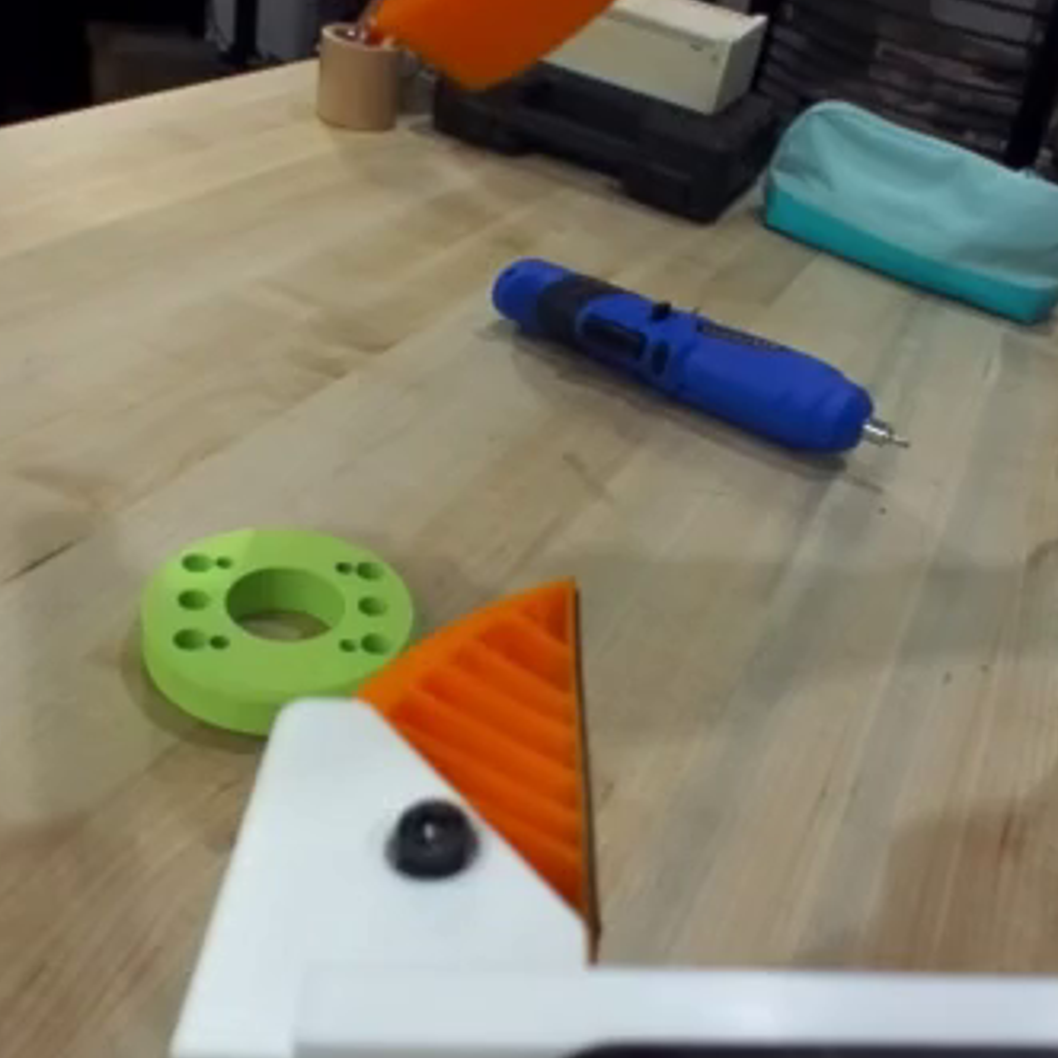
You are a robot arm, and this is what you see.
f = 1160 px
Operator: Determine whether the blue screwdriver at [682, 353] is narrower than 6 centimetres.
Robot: Yes
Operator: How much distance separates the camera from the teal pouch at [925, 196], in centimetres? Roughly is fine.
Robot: 81 centimetres
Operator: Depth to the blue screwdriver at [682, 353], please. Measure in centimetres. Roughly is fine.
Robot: 58 centimetres
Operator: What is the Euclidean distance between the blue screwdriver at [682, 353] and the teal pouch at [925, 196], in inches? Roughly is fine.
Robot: 13 inches
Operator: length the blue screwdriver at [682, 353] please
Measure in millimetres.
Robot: 226 millimetres
